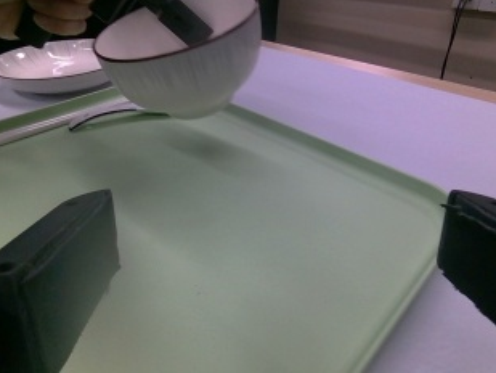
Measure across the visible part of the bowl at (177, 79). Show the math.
True size ~ 10.2 cm
Opposite edges: (112, 83), (260, 32)
Apparent size = sqrt((260 - 112)**2 + (83 - 32)**2) = 157 px
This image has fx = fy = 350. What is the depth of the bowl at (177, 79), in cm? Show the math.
Depth = focal length * true size / apparent size = 350 * 10.2 / 157 = 22.7 cm
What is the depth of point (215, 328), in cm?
17.6
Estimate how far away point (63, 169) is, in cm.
29.2
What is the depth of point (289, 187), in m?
0.267
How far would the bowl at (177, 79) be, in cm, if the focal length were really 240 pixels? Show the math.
Depth = focal length * true size / apparent size = 240 * 10.2 / 157 = 15.6 cm
